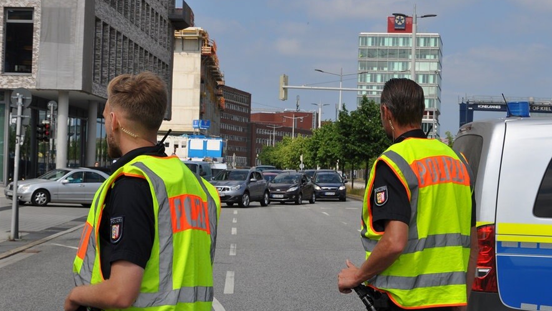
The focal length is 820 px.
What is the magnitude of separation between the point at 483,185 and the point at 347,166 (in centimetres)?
6005

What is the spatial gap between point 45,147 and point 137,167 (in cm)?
4228

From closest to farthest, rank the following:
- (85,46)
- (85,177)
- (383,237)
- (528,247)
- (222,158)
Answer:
(383,237) → (528,247) → (85,177) → (85,46) → (222,158)

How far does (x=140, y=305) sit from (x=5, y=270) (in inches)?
412

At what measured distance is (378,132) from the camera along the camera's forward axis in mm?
55999

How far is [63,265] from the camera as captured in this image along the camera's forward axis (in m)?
13.2

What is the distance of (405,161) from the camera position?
12.0 ft

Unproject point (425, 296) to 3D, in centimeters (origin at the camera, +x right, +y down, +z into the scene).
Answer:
(66, 62, 359)

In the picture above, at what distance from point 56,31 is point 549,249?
122 ft

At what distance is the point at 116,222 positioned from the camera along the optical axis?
2732 millimetres

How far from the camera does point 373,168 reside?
3.75 m

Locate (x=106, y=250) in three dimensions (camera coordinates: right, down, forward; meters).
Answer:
(-0.58, 0.32, 2.81)

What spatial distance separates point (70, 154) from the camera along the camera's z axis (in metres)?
46.9

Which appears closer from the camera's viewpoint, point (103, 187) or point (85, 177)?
point (103, 187)

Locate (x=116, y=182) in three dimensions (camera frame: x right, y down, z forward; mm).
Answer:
(-549, 92, 2825)

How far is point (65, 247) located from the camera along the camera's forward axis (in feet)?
52.8

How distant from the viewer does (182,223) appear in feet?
9.34

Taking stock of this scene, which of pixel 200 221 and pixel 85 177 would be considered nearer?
pixel 200 221

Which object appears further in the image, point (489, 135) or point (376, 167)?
point (489, 135)

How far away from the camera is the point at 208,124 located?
245ft

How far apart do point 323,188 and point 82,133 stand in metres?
16.9

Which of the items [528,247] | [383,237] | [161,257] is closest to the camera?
[161,257]

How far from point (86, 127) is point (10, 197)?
24.1m
